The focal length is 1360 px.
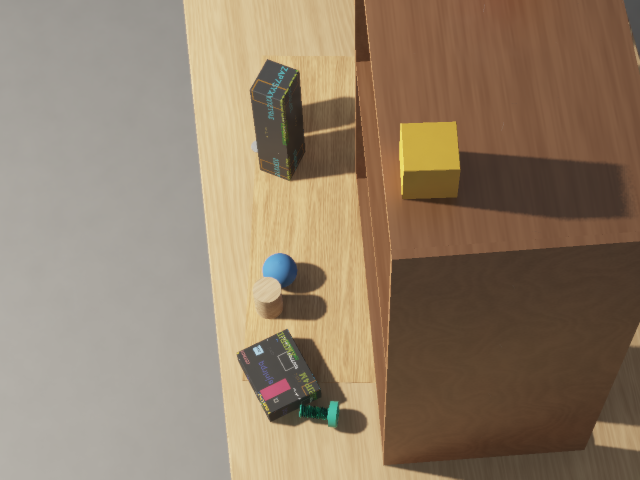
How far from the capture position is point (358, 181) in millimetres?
1744

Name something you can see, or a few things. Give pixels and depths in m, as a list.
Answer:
- cube (429, 160): 1.105 m
- box (278, 119): 1.633 m

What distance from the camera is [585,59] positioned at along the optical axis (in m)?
1.20

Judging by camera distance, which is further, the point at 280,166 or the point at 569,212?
the point at 280,166

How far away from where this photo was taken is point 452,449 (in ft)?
5.07

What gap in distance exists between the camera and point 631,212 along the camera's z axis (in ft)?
3.71

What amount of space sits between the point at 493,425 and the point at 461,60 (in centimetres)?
45.9

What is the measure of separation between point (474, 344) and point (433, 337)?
0.152 feet

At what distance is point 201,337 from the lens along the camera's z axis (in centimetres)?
245.4

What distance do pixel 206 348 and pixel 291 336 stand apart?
0.84 meters

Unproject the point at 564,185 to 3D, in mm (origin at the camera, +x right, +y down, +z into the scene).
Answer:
(205, -46, 1143)

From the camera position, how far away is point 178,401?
2.40 m

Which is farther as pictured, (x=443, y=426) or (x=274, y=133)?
(x=274, y=133)

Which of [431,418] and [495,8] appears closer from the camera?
[495,8]

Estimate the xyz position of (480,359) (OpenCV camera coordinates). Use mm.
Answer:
(155, 115, 1315)

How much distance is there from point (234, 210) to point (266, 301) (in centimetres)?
16.6

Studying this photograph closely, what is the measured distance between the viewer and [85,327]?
2.47 meters

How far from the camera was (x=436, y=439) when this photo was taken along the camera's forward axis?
151.1 cm
